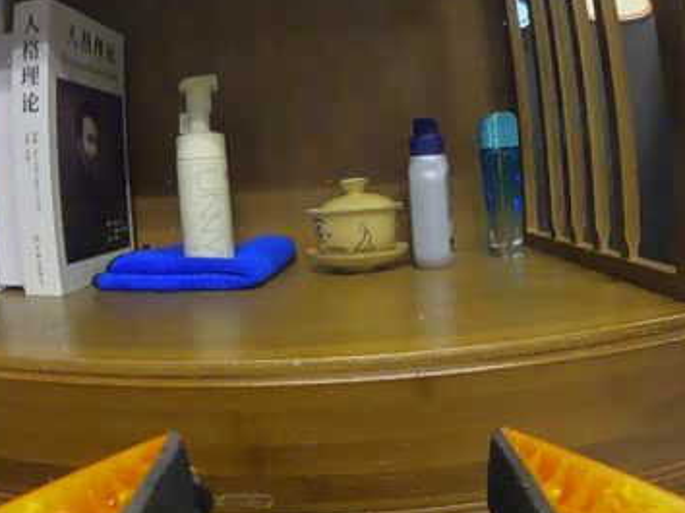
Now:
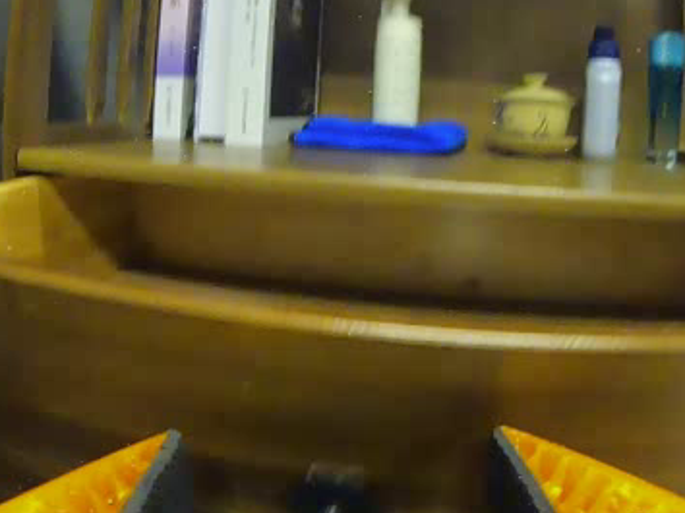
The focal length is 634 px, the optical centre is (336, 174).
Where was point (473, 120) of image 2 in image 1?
[297, 234]
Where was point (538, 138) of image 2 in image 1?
[363, 252]
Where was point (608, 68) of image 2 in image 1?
[433, 164]
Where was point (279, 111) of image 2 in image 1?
[79, 253]
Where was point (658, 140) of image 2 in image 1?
[500, 229]
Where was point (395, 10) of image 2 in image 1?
[194, 127]
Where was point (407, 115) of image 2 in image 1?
[220, 241]
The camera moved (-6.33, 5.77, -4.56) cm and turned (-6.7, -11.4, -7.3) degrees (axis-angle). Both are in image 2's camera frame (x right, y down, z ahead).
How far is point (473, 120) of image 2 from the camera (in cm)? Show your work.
Match in image 1: (297, 234)
Lens distortion: too large to triangulate
Depth by eye ≈ 67.9 cm
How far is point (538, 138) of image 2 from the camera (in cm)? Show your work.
Match in image 1: (363, 252)
Lens distortion: too large to triangulate
Depth by eye ≈ 54.3 cm
